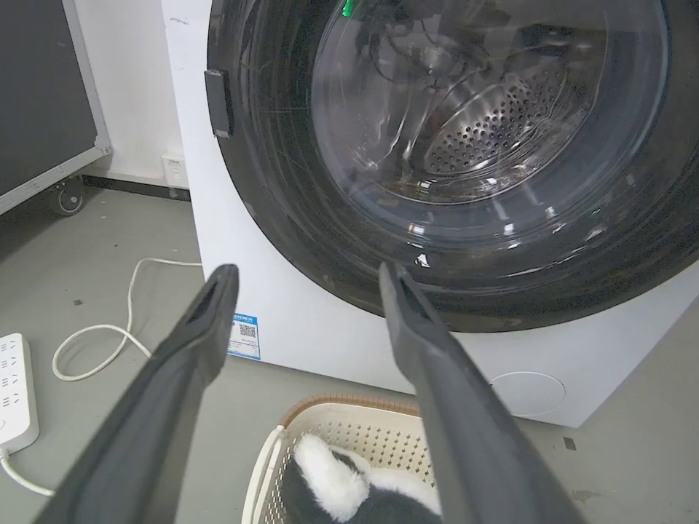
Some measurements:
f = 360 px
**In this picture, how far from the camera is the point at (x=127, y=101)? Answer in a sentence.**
From the lens, the point at (x=127, y=101) is about 36.9 in away.

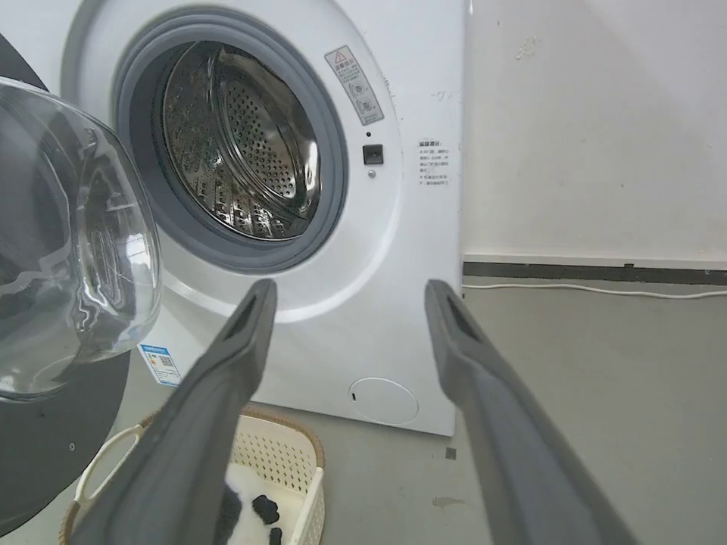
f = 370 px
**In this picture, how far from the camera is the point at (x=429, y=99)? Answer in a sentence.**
From the lens, the point at (x=429, y=99) is about 13.9 in away.

